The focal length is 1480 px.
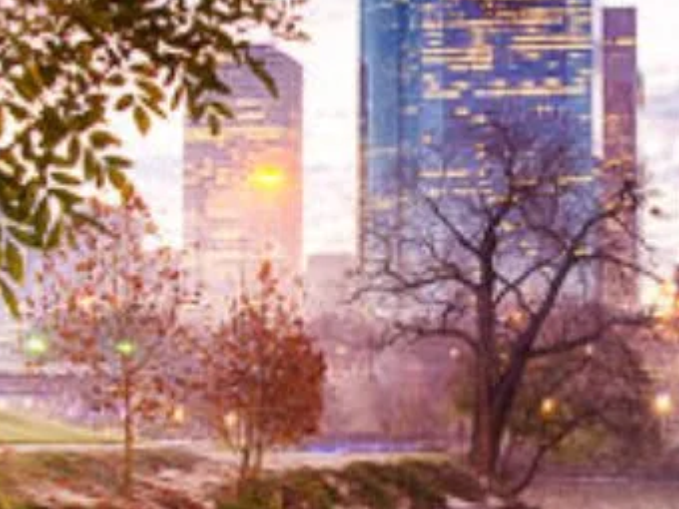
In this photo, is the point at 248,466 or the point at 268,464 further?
the point at 268,464

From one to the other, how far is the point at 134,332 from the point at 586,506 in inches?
1281

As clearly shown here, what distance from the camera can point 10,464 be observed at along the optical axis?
3266cm

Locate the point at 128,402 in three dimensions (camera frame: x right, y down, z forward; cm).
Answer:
(-407, 292, 3035)

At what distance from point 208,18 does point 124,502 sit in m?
27.9

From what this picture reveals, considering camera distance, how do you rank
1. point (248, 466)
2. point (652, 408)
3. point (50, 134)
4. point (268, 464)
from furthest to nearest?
point (652, 408), point (268, 464), point (248, 466), point (50, 134)

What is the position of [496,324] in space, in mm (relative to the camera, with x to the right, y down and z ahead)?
(5299, 2369, 50139)

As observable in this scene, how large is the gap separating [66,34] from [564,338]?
45.1 meters

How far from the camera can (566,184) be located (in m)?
45.3

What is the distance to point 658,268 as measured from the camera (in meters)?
45.5

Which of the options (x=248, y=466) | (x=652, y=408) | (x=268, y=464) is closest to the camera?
(x=248, y=466)

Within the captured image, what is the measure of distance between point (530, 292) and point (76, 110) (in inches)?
1988

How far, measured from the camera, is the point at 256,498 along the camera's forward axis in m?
36.6

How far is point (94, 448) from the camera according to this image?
40.7 m

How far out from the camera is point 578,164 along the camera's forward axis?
48.0 m

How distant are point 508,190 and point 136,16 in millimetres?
39615

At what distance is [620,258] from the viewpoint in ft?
143

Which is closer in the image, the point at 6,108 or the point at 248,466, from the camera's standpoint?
the point at 6,108

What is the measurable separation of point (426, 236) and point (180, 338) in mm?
13706

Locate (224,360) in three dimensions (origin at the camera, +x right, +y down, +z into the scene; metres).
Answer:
(-2.72, 2.58, 36.98)

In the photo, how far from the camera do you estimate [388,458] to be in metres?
49.6

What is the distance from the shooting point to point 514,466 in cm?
6563

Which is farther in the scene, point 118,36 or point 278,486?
point 278,486
